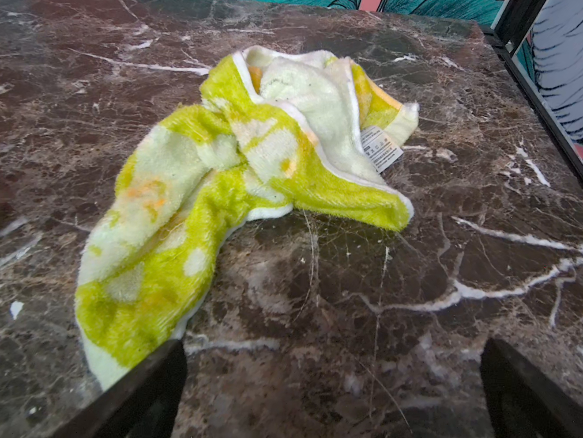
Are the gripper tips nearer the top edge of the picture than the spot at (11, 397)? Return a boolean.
True.
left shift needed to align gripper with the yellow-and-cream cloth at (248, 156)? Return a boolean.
true
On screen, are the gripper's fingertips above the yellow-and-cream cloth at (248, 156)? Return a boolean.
False.
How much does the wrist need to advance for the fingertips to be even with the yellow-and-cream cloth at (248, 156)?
95mm or so.
